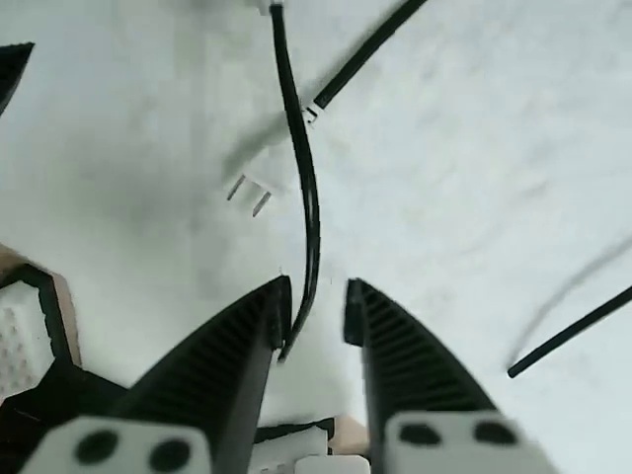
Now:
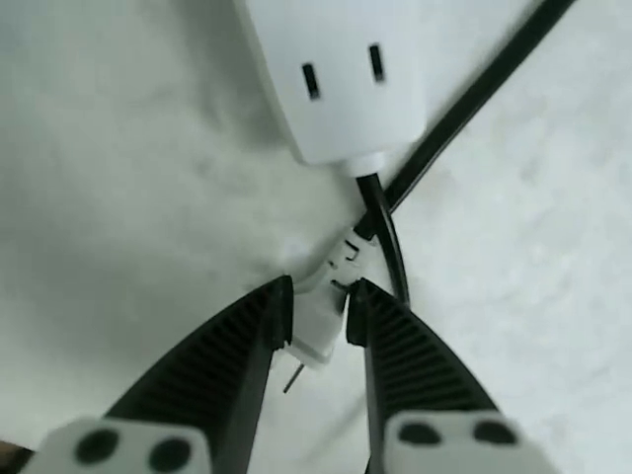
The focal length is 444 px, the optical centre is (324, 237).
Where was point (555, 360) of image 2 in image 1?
[443, 239]
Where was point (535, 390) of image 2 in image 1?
[430, 263]
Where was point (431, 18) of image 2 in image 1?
out of view
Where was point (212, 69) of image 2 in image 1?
out of view
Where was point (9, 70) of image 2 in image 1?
out of view
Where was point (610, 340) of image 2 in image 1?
[479, 228]
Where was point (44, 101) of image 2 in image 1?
out of view
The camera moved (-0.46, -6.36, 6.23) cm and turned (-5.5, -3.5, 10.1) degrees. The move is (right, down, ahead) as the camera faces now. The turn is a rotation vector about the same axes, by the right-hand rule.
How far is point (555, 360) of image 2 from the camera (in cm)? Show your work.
Same point in image 1: (443, 239)
Lens distortion: small
Corrected for the turn = (443, 239) rotated by (5.5, 3.5, -10.1) degrees = (468, 172)
Disparity in y = 172 − 360 = -188 px
Pixels from centre = 172 − 237 = -65 px
Depth = (focal length × move down − pixels from centre × move ahead) ÷ disparity = (444 × (-6.36) − (-65) × 6.23) ÷ (-188) = (-2823.84 − (-404.95)) ÷ (-188) = -2418.89 ÷ (-188) = 12.9 cm
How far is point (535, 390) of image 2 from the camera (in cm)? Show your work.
Same point in image 1: (430, 263)
Lens distortion: small
Corrected for the turn = (430, 263) rotated by (5.5, 3.5, -10.1) degrees = (458, 199)
Disparity in y = 199 − 390 = -191 px
Pixels from centre = 199 − 237 = -38 px
Depth = (focal length × move down − pixels from centre × move ahead) ÷ disparity = (444 × (-6.36) − (-38) × 6.23) ÷ (-191) = (-2823.84 − (-236.74)) ÷ (-191) = -2587.1 ÷ (-191) = 13.5 cm
